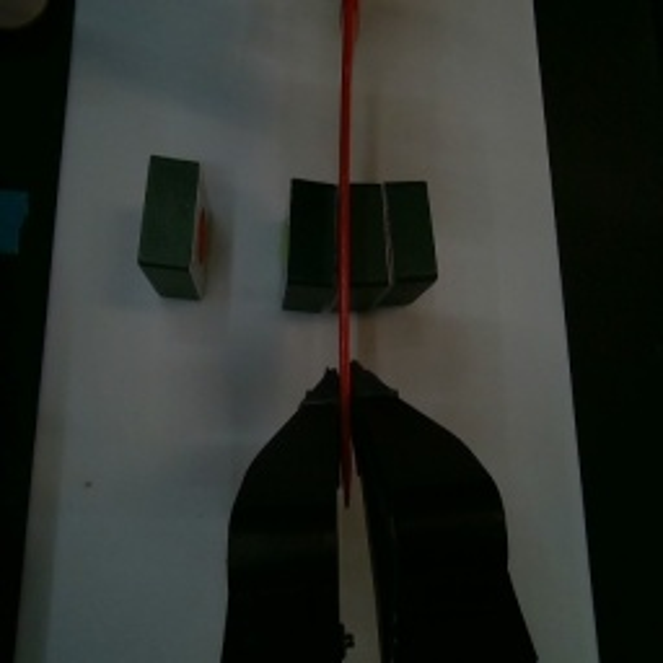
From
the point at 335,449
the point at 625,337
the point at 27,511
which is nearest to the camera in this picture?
the point at 335,449

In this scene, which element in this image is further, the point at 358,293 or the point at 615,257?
the point at 615,257

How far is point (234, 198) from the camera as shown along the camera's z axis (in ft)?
0.620

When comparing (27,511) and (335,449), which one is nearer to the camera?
(335,449)

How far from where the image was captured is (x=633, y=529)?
0.617ft

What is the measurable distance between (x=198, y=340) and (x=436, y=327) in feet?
0.364

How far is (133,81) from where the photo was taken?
0.631ft

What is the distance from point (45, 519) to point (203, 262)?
9.9cm

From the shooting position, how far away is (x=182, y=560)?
0.161 meters

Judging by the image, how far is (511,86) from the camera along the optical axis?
222 millimetres

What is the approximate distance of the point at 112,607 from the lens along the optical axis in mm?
156

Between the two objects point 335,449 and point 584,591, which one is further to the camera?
point 584,591

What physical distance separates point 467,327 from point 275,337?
3.65 inches

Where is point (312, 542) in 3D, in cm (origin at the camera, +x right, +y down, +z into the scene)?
(-0.4, 2.8, 7.1)

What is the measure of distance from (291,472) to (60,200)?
164mm

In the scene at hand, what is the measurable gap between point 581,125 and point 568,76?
0.024 metres

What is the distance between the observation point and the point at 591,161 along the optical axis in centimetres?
22.1

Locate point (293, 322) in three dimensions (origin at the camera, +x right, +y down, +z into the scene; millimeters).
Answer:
(-18, -4, 183)

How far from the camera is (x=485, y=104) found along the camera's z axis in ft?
0.714

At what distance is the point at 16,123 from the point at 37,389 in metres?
0.094

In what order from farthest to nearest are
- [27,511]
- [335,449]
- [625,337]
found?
[625,337] > [27,511] > [335,449]

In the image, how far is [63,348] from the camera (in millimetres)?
169

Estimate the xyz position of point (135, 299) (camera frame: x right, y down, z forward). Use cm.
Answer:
(-8.7, -1.1, 17.6)
